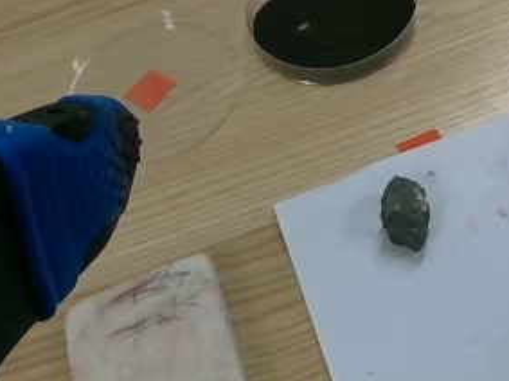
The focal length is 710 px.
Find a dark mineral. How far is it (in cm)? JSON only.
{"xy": [403, 212], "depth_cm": 28.0}
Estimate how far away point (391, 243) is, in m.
0.293
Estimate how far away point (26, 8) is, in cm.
40.3
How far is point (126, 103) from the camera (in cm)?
35.5
